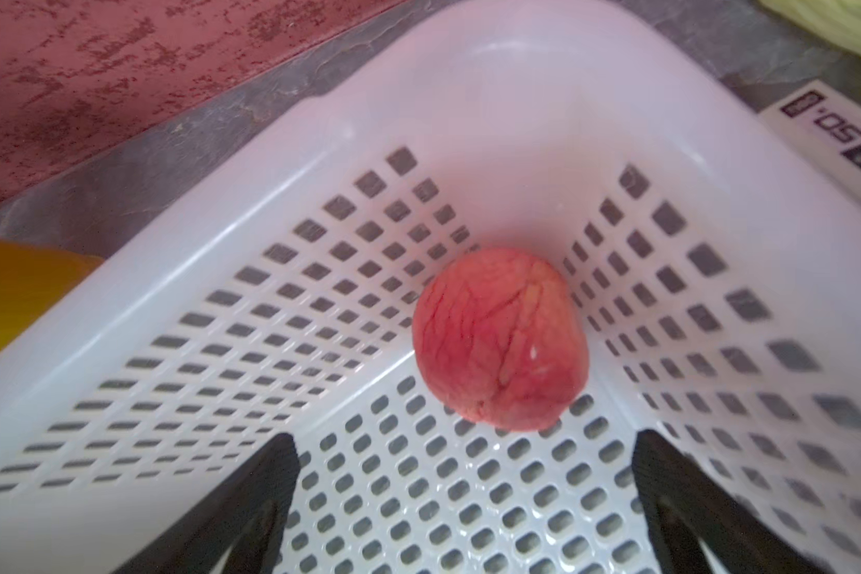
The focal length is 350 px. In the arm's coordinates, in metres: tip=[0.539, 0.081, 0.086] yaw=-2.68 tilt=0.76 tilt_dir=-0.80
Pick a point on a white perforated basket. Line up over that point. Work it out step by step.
White perforated basket: pixel (532, 128)
Where the gripper would land: (501, 415)
Error right in the picture ≈ 0.024 m
Error up in the picture ≈ 0.076 m
Picture right, in the arm's axes = (cos(yaw), sin(yaw)) = (cos(-2.68), sin(-2.68)) = (-0.895, -0.445)
Picture up, in the arm's axes = (-sin(yaw), cos(yaw)) = (0.445, -0.895)
Move = error right × picture right + error up × picture up = 0.024 × (-0.895, -0.445) + 0.076 × (0.445, -0.895) = (0.012, -0.079) m
Goal = tip + move = (0.539, 0.081) + (0.012, -0.079) = (0.551, 0.002) m
Length of the move = √(0.012² + (-0.079)²) = 0.080 m
Already lined up (within 0.02 m)? 0.080 ≥ 0.02, so no
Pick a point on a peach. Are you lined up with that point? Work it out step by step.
Peach: pixel (498, 333)
Where the gripper would land: (501, 415)
Error right in the picture ≈ 0.010 m
Error up in the picture ≈ 0.031 m
Picture right, in the arm's axes = (cos(yaw), sin(yaw)) = (cos(-2.68), sin(-2.68)) = (-0.895, -0.445)
Picture up, in the arm's axes = (-sin(yaw), cos(yaw)) = (0.445, -0.895)
Move = error right × picture right + error up × picture up = 0.010 × (-0.895, -0.445) + 0.031 × (0.445, -0.895) = (0.005, -0.032) m
Goal = tip + move = (0.539, 0.081) + (0.005, -0.032) = (0.544, 0.049) m
Length of the move = √(0.005² + (-0.032)²) = 0.032 m
Lined up (within 0.02 m)? 0.032 ≥ 0.02, so no
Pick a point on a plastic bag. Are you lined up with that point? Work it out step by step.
Plastic bag: pixel (854, 5)
Where the gripper would land: (501, 415)
Error right in the picture ≈ 0.143 m
Error up in the picture ≈ 0.147 m
Picture right, in the arm's axes = (cos(yaw), sin(yaw)) = (cos(-2.68), sin(-2.68)) = (-0.895, -0.445)
Picture up, in the arm's axes = (-sin(yaw), cos(yaw)) = (0.445, -0.895)
Move = error right × picture right + error up × picture up = 0.143 × (-0.895, -0.445) + 0.147 × (0.445, -0.895) = (-0.063, -0.195) m
Goal = tip + move = (0.539, 0.081) + (-0.063, -0.195) = (0.476, -0.114) m
Length of the move = √((-0.063)² + (-0.195)²) = 0.205 m
Lined up (within 0.02 m)? 0.205 ≥ 0.02, so no
